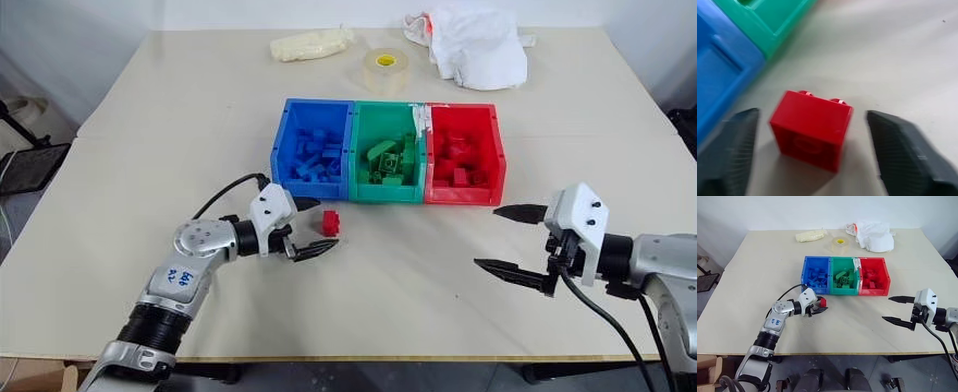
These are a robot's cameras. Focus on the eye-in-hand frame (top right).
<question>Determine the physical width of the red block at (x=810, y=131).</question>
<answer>34 mm</answer>
